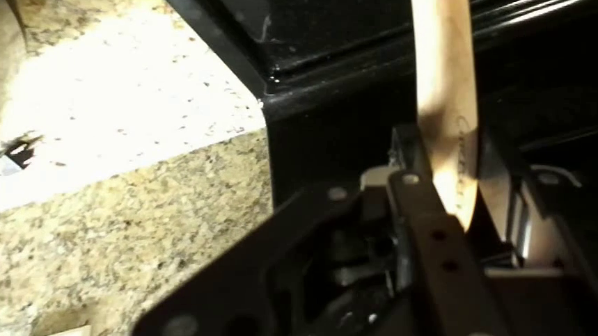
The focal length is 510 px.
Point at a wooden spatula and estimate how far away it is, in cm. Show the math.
Pixel: (442, 25)
Edge pixels: (415, 46), (472, 40)
Apparent size = sqrt((472 - 415)**2 + (46 - 40)**2) = 57 px
Physical size ~ 1.8 cm
Distance = focal length * physical size / apparent size = 510 * 1.8 / 57 = 16.1 cm
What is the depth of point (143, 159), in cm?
50.2
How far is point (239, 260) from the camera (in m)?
0.10
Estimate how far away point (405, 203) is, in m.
0.12
